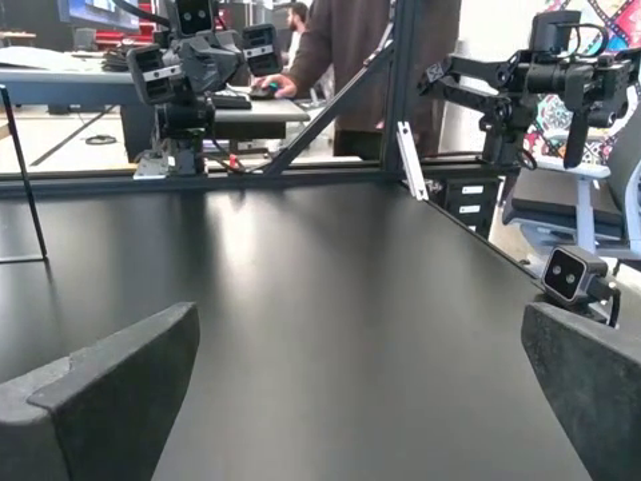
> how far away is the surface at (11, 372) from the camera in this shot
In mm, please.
323
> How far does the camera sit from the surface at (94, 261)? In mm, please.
493
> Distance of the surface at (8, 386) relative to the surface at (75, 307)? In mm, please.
391
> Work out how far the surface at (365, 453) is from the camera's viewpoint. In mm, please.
265
